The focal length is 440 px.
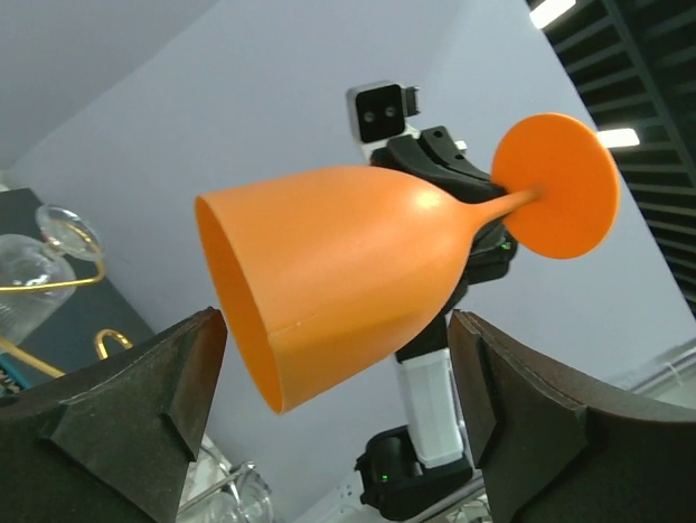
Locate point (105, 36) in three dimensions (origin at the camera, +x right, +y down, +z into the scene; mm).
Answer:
(-368, -342, 668)

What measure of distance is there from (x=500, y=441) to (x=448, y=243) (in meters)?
0.08

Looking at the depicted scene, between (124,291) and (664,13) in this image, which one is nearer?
(124,291)

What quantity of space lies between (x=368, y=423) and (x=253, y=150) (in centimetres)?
59.0

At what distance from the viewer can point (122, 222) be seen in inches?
33.24

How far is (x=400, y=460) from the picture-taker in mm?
540

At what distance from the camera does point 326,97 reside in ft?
2.57

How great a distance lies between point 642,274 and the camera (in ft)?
2.65

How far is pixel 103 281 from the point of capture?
810 mm

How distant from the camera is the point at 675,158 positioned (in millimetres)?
2355

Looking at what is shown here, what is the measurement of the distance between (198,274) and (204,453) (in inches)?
13.66

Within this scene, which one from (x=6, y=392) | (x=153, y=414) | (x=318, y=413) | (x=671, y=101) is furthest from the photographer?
(x=671, y=101)

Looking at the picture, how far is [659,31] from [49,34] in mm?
2454

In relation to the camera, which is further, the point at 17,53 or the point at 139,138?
the point at 139,138

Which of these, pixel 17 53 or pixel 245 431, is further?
pixel 245 431

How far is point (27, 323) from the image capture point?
34.9 centimetres

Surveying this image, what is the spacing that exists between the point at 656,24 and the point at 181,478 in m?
2.66

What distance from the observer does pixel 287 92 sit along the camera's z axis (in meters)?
0.79

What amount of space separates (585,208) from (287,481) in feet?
3.02

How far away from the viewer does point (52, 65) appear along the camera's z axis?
2.147 feet

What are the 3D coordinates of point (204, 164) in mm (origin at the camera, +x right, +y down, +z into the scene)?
(-267, -181, 820)

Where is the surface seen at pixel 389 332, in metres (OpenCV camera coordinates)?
(0.014, 0.023, 0.145)

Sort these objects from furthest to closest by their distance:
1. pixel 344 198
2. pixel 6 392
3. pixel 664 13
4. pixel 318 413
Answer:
pixel 664 13, pixel 318 413, pixel 6 392, pixel 344 198
